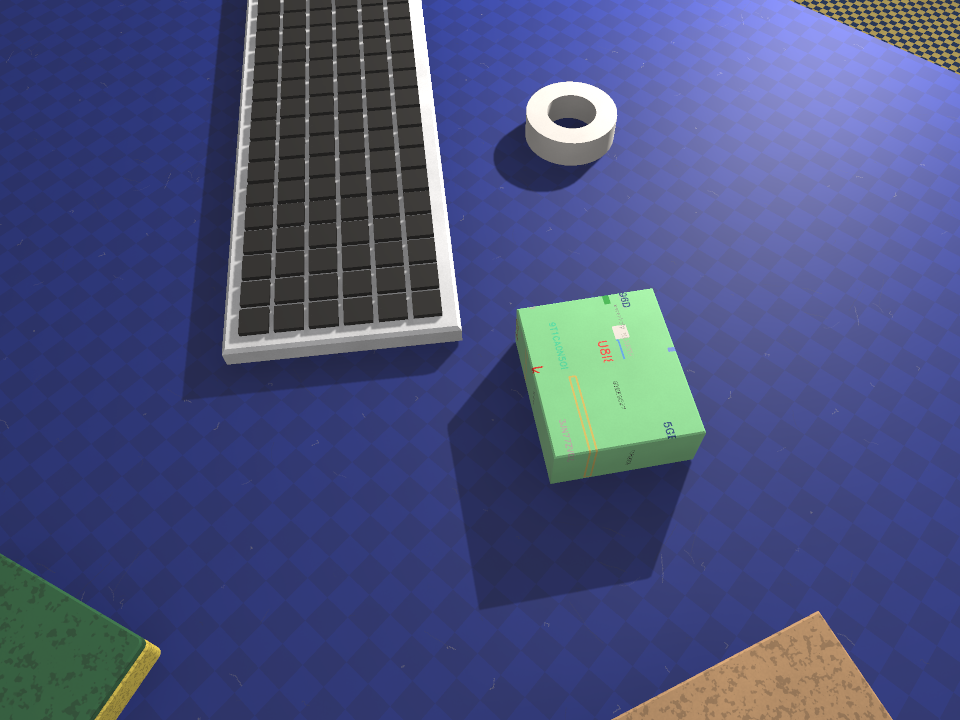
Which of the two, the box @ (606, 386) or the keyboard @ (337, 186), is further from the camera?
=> keyboard
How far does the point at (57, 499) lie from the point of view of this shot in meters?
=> 0.393
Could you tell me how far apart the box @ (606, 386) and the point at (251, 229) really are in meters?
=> 0.232
